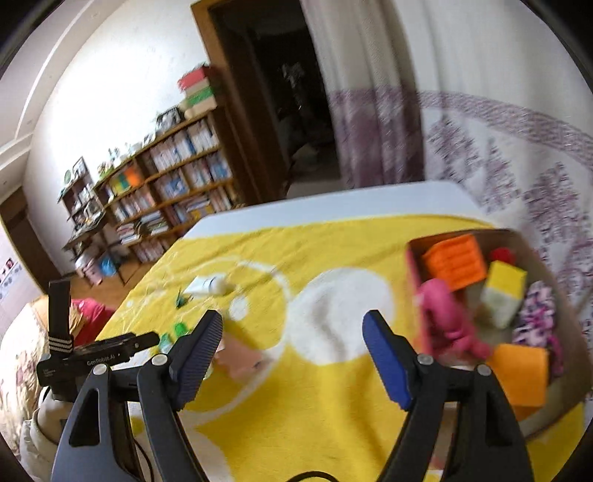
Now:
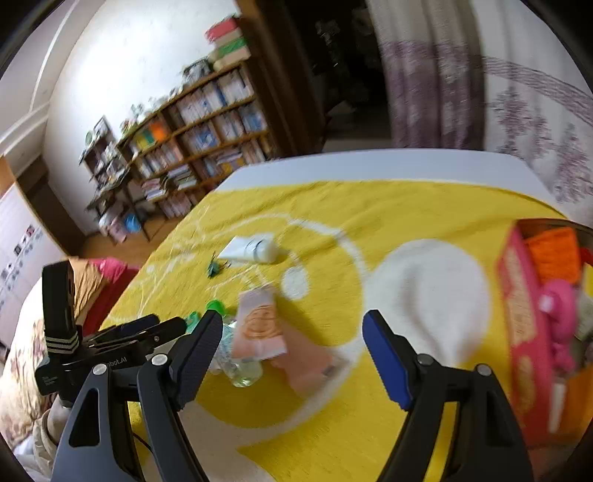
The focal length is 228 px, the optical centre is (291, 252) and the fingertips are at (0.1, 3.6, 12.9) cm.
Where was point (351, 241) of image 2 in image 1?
[282, 275]
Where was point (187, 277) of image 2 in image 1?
[160, 308]
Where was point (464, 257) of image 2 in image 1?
[374, 277]
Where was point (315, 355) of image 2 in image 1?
[249, 355]
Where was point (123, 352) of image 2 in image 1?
[114, 351]
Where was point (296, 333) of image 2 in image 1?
[237, 342]
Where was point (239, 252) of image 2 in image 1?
[199, 287]
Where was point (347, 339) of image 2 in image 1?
[273, 344]
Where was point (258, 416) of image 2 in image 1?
[209, 401]
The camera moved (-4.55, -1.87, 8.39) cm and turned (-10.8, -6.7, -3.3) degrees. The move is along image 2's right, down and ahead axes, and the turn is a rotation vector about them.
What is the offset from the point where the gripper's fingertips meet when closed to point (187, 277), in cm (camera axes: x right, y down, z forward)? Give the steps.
Match in image 1: (160, 308)
Lens distortion: too large to triangulate
Estimated depth ≈ 32.5 cm
Right of the camera ≈ -16.1 cm
Down from the camera ≈ 3.8 cm
From the fingertips = (right, down, depth) − fingertips = (-16.1, 3.8, 32.5) − (0.1, 3.6, 12.9) = (-16.2, 0.2, 19.6) cm
Would the fingertips close on that exact spot? no
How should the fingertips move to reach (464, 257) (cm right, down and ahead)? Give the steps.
Match in image 1: (374, 277)
Lens distortion: too large to triangulate
Estimated depth ≈ 19.8 cm
Right of the camera ≈ 19.1 cm
Down from the camera ≈ 0.5 cm
From the fingertips = (right, down, depth) − fingertips = (19.1, 0.5, 19.8) − (0.1, 3.6, 12.9) = (19.0, -3.1, 6.9) cm
Would the fingertips close on that exact spot? no
